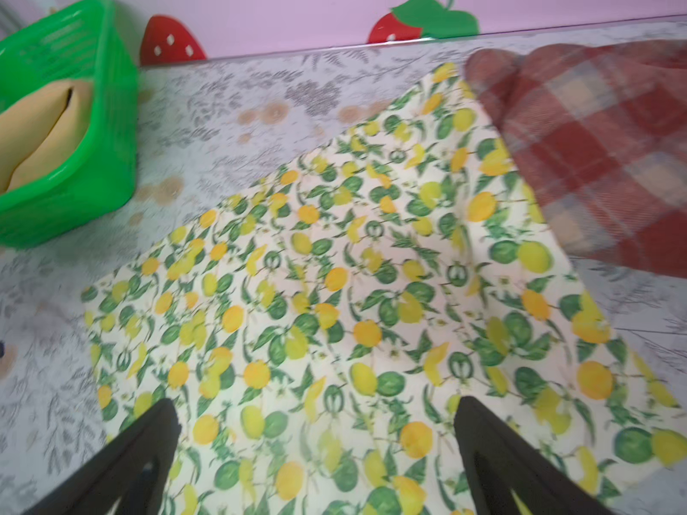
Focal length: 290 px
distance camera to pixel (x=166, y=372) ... 10.7 inches
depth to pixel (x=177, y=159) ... 15.1 inches
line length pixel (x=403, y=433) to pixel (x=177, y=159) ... 16.0 inches
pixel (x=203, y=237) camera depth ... 12.8 inches
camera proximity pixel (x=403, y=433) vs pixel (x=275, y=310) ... Pixel (x=403, y=433)
